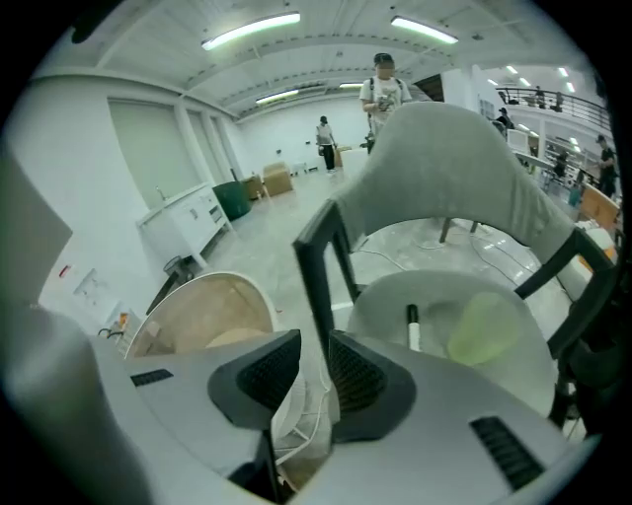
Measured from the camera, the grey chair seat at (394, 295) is 0.27 metres away.
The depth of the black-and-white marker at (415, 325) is 0.20 metres.
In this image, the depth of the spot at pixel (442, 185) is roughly 0.25 metres.
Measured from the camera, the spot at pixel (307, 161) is 5.00 metres away.
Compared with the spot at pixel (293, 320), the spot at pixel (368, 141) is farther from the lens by 0.74 metres.
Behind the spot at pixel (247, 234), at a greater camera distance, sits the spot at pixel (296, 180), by 2.33 metres.
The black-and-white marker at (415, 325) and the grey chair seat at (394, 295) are 0.08 metres apart.
